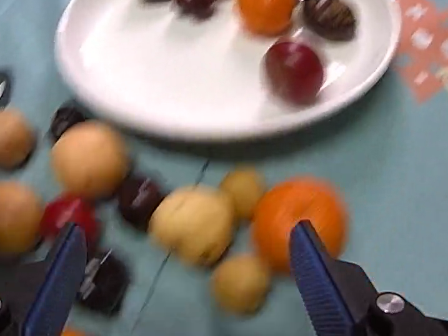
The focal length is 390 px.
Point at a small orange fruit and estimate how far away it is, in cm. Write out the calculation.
Position in the image: (304, 197)
Edges: (252, 239), (345, 206)
Size in pixels = √((345 - 252)² + (239 - 206)²) = 99 px
Physical size ≈ 4.5 cm
Depth = focal length · physical size / size in pixels = 390 · 4.5 / 99 = 17.7 cm
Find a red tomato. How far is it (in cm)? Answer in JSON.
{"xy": [61, 211], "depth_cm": 19.1}
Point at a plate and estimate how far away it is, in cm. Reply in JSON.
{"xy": [158, 72], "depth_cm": 27.3}
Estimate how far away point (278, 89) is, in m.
0.224
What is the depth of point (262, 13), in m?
0.257
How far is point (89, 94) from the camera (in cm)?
22.9
